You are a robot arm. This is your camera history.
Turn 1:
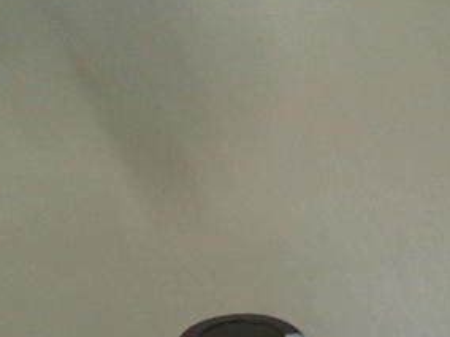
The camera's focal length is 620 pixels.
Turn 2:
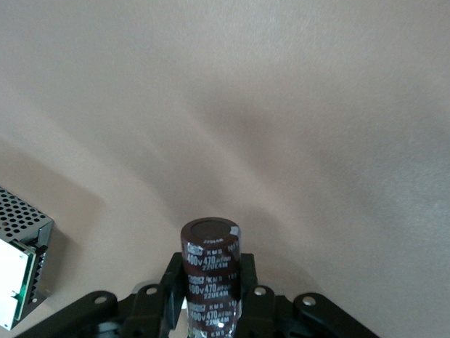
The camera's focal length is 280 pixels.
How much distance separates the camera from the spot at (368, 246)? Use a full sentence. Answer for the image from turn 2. The distance from the camera to the spot at (368, 246) is 18.2 cm.
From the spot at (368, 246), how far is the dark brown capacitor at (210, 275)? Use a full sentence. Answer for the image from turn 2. The real-world distance between the spot at (368, 246) and the dark brown capacitor at (210, 275) is approximately 11.1 cm.
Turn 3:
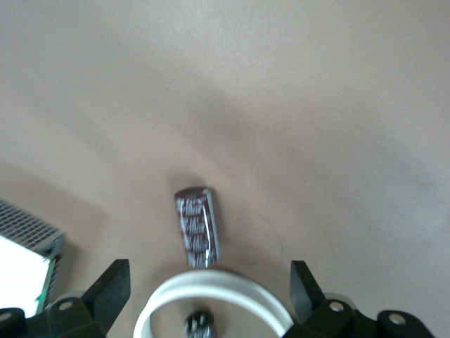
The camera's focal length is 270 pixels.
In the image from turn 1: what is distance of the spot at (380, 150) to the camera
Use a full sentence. The distance from the camera to the spot at (380, 150) is 29.2 cm.
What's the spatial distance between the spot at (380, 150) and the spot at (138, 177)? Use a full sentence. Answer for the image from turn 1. Taking depth into account, the spot at (380, 150) and the spot at (138, 177) are 11.8 cm apart.
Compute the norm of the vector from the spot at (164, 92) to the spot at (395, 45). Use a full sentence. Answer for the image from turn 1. distance from the spot at (164, 92) to the spot at (395, 45) is roughly 11.1 cm
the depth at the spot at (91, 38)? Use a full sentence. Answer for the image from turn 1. The z-distance from the camera to the spot at (91, 38) is 29.7 cm.
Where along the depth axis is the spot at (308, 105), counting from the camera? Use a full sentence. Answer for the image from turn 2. The distance between the lens and the spot at (308, 105) is 16.3 cm.
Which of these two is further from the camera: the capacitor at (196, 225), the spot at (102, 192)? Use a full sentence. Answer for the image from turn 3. Seen from the camera, of the capacitor at (196, 225) and the spot at (102, 192) the further one is the spot at (102, 192).
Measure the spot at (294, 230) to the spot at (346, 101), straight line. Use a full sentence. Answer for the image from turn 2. A string stretched from the spot at (294, 230) to the spot at (346, 101) would measure 9.0 cm.
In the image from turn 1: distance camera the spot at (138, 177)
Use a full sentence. The depth of the spot at (138, 177) is 30.3 cm.
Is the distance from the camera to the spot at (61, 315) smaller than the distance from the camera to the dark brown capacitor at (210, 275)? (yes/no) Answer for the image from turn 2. Yes
